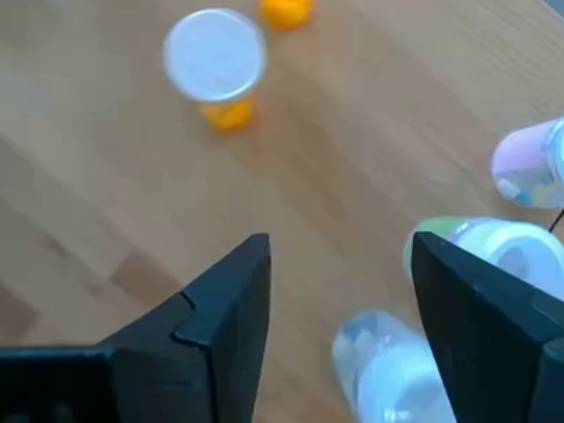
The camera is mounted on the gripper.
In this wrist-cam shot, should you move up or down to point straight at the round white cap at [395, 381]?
down
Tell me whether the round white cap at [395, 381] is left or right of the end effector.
right
